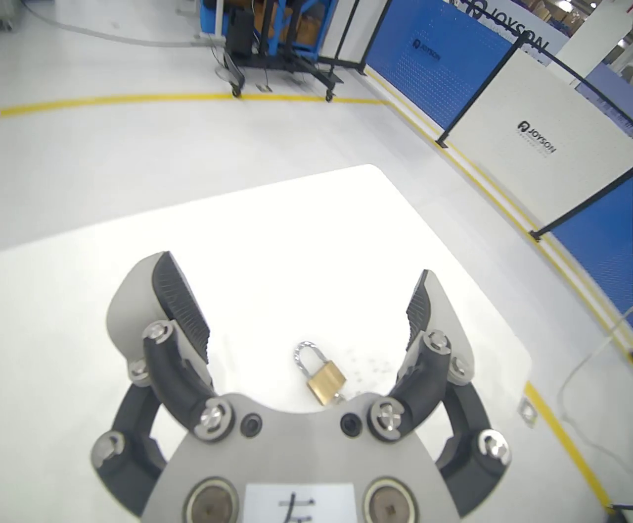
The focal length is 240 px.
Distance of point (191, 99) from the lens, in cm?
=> ~157.8 centimetres
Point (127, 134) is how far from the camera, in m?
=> ~1.254 metres
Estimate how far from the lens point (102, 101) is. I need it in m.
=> ~1.302 metres
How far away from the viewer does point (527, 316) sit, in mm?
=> ~1702 millimetres
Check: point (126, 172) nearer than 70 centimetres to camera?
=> No
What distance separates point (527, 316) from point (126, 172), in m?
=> ~2.778 metres
